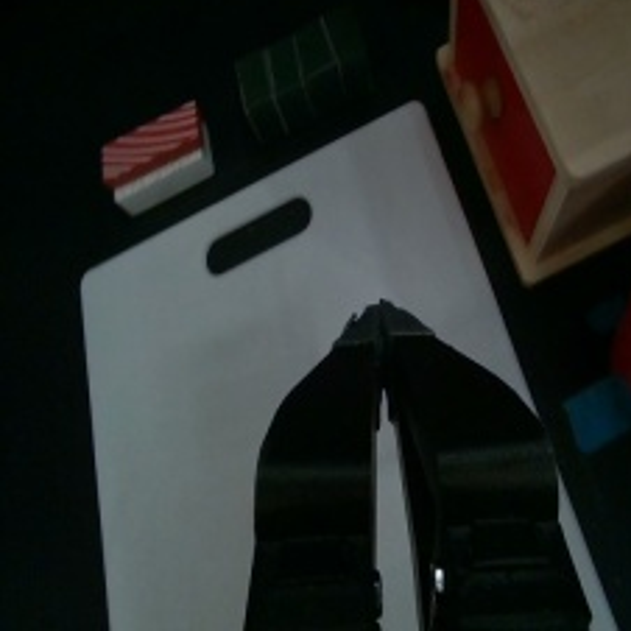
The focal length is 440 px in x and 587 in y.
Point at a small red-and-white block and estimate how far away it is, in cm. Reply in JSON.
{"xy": [168, 154], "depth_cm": 30.8}
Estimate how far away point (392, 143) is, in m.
0.31
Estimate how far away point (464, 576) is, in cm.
6.8
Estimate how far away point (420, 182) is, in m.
0.30
